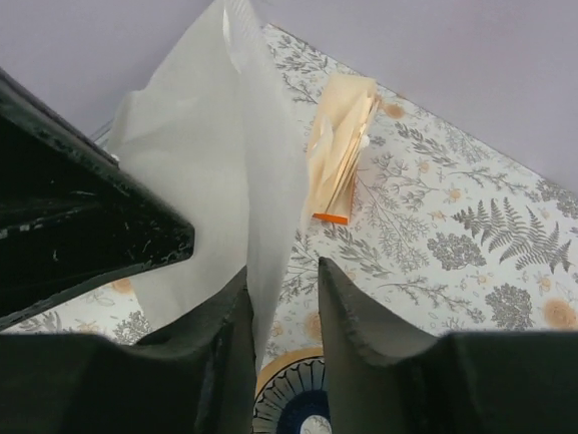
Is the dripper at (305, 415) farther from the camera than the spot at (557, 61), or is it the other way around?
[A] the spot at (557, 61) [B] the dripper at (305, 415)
[A]
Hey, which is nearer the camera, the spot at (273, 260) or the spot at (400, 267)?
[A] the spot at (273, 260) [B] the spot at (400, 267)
[A]
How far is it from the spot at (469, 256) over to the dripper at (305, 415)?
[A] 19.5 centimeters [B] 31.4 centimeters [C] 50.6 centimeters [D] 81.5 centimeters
[B]
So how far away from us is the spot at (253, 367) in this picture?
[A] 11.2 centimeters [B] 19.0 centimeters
[A]
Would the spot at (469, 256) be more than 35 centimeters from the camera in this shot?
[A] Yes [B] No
[A]
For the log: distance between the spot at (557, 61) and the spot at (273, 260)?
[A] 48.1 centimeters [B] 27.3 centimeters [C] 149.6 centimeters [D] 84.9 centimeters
[A]
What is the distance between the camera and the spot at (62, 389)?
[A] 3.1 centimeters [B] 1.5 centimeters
[A]
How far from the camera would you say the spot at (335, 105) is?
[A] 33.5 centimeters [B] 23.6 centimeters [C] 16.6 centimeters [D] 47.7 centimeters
[D]
